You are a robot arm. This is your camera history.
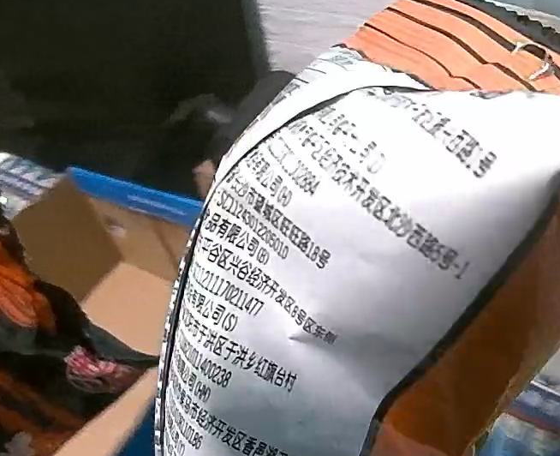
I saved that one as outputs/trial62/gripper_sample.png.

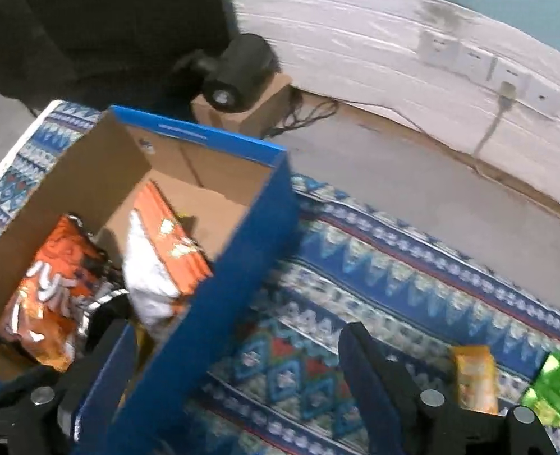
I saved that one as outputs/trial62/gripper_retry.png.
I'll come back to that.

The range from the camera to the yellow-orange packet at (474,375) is 25.1 cm.
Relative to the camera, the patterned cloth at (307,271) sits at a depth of 31.8 cm.
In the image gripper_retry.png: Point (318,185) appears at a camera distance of 37.2 cm.
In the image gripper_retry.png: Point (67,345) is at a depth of 27.8 cm.
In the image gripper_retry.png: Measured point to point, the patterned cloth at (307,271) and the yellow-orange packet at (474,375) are 18.6 cm apart.
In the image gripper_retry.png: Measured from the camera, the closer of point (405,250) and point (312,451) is point (312,451).
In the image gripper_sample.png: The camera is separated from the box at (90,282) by 46.6 cm.
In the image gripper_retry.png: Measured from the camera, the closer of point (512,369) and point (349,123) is point (512,369).
